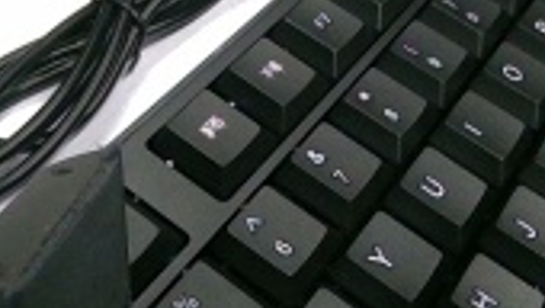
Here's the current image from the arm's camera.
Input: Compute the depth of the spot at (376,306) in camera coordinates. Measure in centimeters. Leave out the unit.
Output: 11.9
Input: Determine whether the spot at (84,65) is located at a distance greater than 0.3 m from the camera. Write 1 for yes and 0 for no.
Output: 0
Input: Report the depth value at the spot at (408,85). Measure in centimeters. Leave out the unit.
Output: 14.6
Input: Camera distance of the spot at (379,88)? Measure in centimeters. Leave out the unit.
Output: 14.3
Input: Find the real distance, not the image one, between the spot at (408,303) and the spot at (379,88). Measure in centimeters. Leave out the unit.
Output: 4.6
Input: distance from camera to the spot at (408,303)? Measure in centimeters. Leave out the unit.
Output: 11.8
